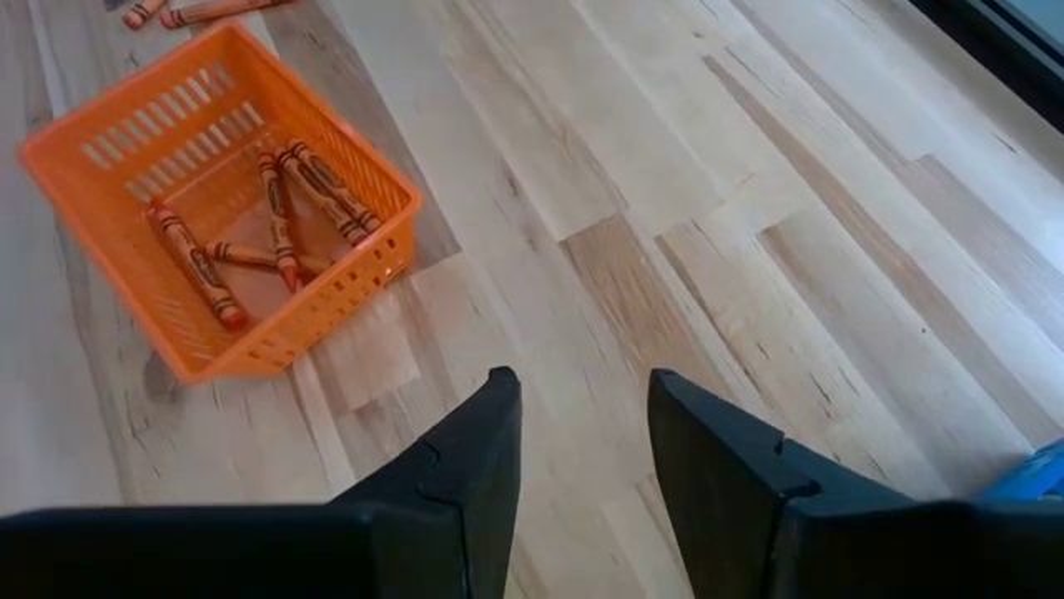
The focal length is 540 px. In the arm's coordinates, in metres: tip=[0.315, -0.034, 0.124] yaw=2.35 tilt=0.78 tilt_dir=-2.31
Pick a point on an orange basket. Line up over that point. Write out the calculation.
Orange basket: pixel (163, 140)
Spot straight below the gripper: (584, 471)
Offset right in the image ~ -0.207 m
Offset up in the image ~ 0.156 m
Image right, in the arm's axes = (cos(yaw), sin(yaw)) = (cos(2.35), sin(2.35)) = (-0.703, 0.711)
Image up, in the arm's axes = (-sin(yaw), cos(yaw)) = (-0.711, -0.703)
Move = offset right * image right + offset up * image up = -0.207 * (-0.703, 0.711) + 0.156 * (-0.711, -0.703) = (0.035, -0.257) m
New position = tip + move = (0.315, -0.034) + (0.035, -0.257) = (0.350, -0.291) m
Distance to move = sqrt(0.035**2 + (-0.257)**2) = 0.259 m
Lined up already (within 0.02 m)? 0.259 >= 0.02, so no
